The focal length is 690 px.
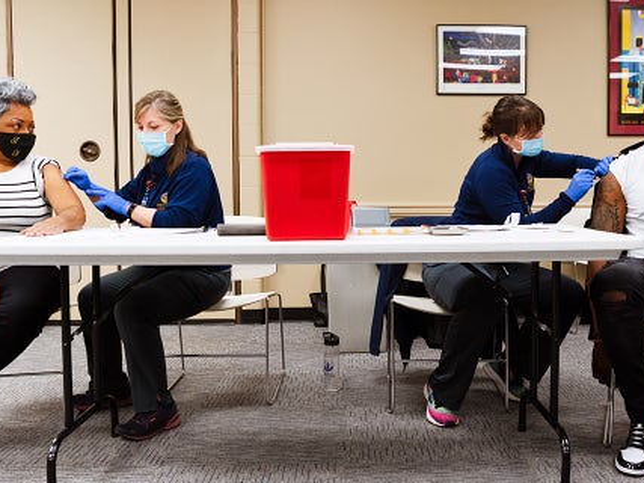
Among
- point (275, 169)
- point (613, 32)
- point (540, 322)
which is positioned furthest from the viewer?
point (613, 32)

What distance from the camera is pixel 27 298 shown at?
7.01 feet

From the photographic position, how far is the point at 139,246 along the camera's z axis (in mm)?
1567

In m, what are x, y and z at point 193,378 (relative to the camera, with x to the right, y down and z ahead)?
(-0.54, 0.58, 2.98)

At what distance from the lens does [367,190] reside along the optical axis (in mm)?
4155

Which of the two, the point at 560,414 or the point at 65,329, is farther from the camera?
the point at 560,414

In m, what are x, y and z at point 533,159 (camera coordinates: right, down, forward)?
(0.77, -0.30, 2.45)

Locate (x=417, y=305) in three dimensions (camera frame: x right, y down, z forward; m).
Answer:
(0.32, 0.22, 2.31)

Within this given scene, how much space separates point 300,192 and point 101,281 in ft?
3.52

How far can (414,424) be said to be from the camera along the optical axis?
90.2 inches

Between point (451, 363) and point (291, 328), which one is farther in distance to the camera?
point (291, 328)

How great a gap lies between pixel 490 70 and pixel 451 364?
7.87 ft

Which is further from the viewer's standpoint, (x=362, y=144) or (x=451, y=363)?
(x=362, y=144)

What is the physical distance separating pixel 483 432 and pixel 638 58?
2851 millimetres

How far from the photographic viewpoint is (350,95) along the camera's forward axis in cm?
412

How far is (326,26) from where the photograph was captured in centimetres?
410

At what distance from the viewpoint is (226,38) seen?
4045mm

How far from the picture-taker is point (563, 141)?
4.09 m

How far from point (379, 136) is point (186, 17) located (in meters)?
1.31

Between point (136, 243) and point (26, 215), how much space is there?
861 millimetres

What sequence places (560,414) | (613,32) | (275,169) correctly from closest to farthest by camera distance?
(275,169) < (560,414) < (613,32)

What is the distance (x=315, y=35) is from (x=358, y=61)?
0.95 feet

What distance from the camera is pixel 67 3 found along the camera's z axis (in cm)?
404
